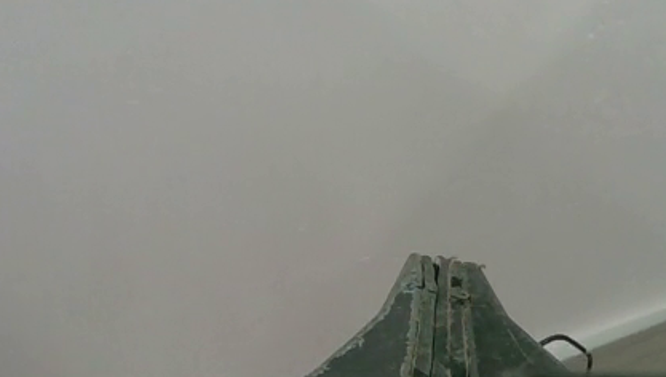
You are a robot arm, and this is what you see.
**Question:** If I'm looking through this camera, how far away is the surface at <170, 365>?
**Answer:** 73.8cm

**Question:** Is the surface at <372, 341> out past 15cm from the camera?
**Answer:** no

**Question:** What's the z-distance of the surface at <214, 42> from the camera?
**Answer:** 58.8cm

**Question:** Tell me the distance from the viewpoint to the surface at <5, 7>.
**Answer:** 53.0cm

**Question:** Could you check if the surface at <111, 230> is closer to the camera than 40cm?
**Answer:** no

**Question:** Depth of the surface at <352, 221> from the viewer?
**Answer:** 72.4cm

